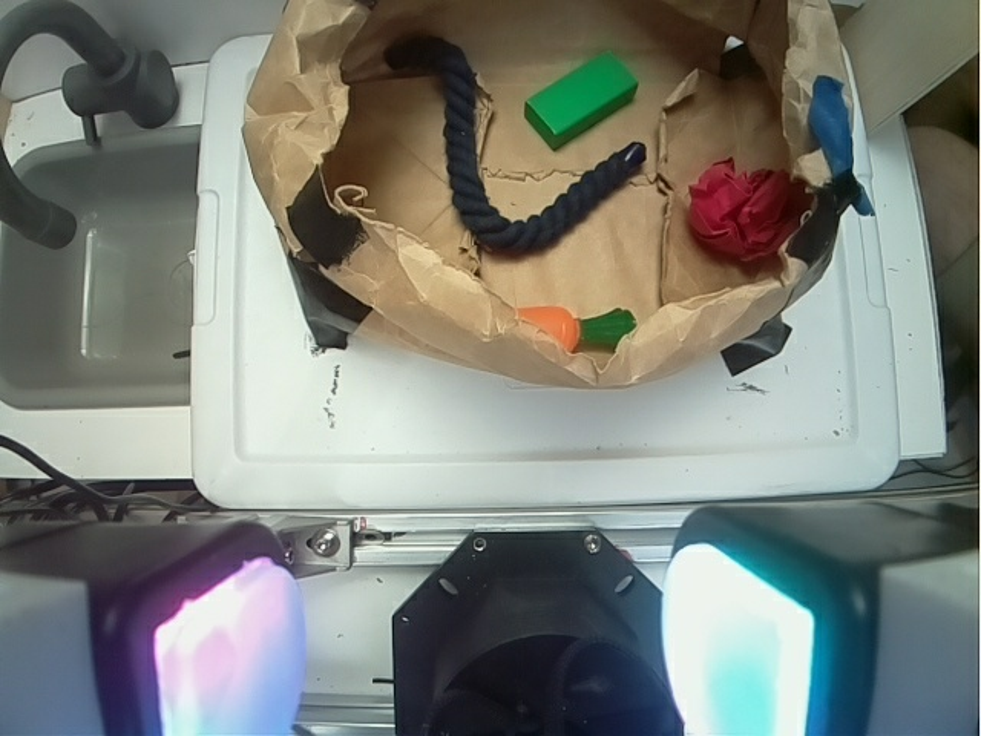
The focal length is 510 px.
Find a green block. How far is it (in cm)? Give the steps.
Position in the image: (593, 91)
Endpoints: (535, 128), (628, 70)
Span in pixels = sqrt((628 - 535)^2 + (128 - 70)^2) = 110 px
Actual span ≈ 6.4 cm
Depth = focal length * actual span / span in pixels = 510 * 6.4 / 110 = 29.7 cm
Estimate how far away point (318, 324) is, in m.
0.27
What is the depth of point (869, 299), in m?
0.28
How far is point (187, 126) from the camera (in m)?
0.32
